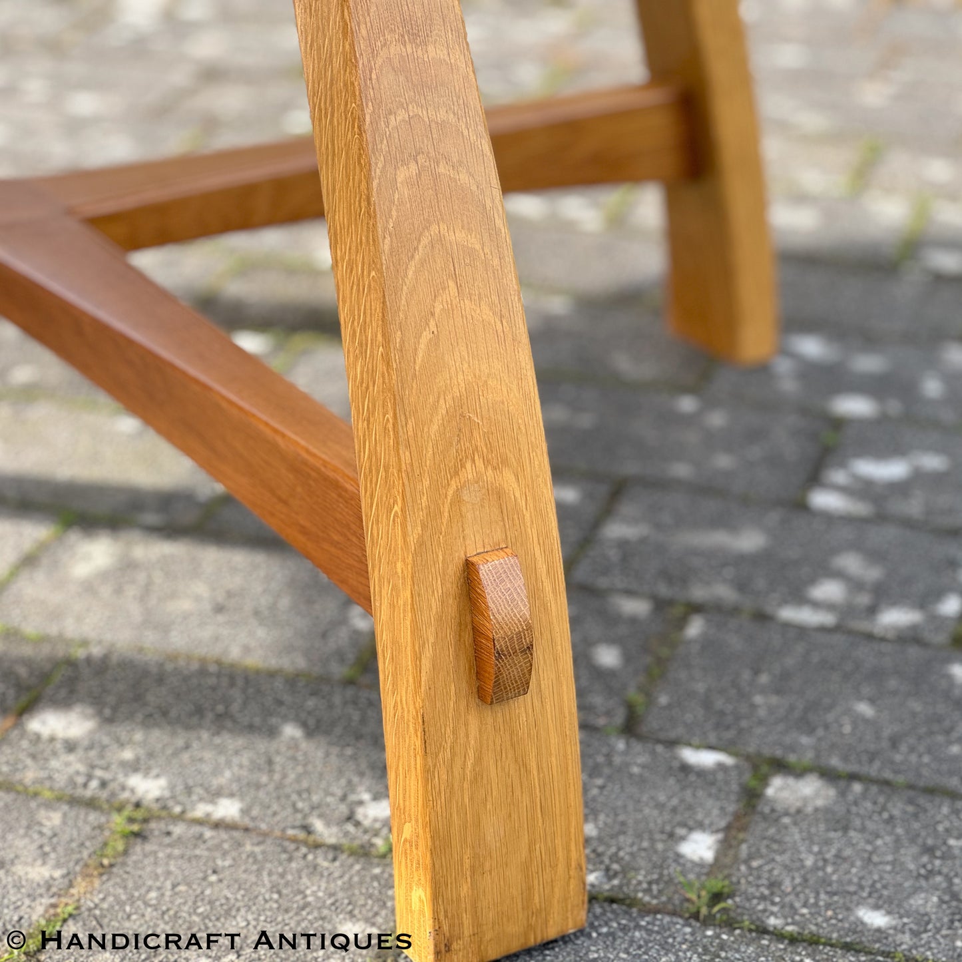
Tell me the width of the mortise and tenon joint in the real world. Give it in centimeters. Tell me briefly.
About 2.1 centimeters.
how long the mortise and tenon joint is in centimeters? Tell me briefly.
About 5.7 centimeters, I think.
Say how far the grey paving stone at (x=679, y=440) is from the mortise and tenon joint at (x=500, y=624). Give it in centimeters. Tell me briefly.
Just about 41.6 centimeters.
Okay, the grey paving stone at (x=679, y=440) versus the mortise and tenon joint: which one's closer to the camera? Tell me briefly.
It's the mortise and tenon joint.
